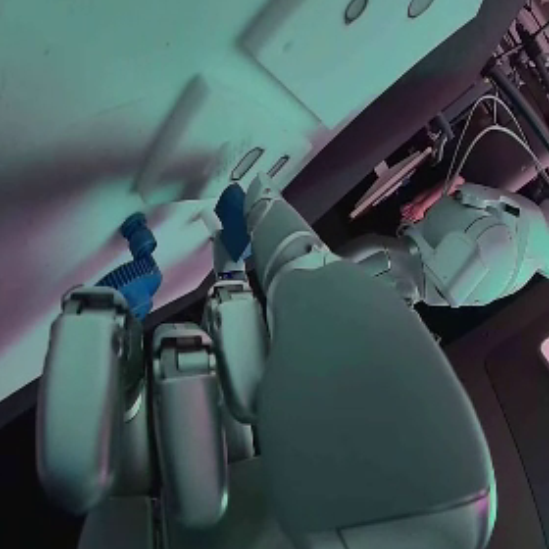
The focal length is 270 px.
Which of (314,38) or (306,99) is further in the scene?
(306,99)

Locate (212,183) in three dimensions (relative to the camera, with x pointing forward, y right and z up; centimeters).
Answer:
(13.9, -3.4, 4.0)

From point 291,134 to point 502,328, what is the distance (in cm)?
305.6

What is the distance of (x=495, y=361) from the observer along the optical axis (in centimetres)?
186.5

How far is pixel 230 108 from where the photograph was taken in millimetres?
100

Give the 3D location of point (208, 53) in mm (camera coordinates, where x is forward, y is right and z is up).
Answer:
(79, -23, 61)

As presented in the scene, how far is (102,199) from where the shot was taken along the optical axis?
0.10 metres

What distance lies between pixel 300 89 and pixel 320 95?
0.069ft

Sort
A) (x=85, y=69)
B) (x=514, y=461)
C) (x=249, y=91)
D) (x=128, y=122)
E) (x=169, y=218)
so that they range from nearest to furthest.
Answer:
(x=85, y=69) < (x=128, y=122) < (x=249, y=91) < (x=169, y=218) < (x=514, y=461)

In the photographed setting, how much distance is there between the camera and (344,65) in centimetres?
12.0

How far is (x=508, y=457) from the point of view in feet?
3.84

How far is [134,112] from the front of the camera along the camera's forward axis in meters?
0.08

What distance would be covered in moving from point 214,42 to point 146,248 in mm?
84

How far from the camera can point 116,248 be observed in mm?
134

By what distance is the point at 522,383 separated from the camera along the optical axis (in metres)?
1.47

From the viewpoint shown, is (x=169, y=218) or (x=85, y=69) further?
(x=169, y=218)

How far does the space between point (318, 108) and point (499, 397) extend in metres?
2.47

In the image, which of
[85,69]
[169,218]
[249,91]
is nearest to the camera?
[85,69]

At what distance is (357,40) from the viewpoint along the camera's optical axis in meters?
0.10

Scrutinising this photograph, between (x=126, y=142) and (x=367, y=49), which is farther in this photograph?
(x=367, y=49)

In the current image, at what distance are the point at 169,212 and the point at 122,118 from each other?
0.248 ft

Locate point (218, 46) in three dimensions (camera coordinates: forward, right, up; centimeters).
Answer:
(7.8, -2.0, 6.3)
